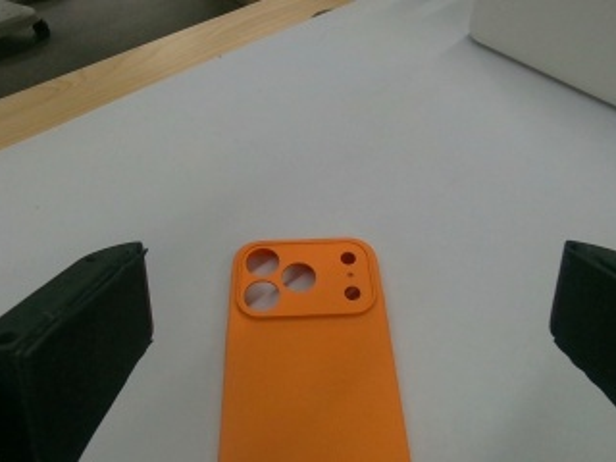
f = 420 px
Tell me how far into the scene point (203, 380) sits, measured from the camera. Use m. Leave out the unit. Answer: 0.190
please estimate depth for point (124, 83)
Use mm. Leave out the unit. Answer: 362
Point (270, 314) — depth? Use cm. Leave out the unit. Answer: 19.6
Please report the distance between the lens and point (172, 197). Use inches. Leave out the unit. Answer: 10.1
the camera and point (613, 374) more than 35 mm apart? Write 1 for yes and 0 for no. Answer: 1
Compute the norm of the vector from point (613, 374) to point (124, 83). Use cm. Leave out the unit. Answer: 39.0
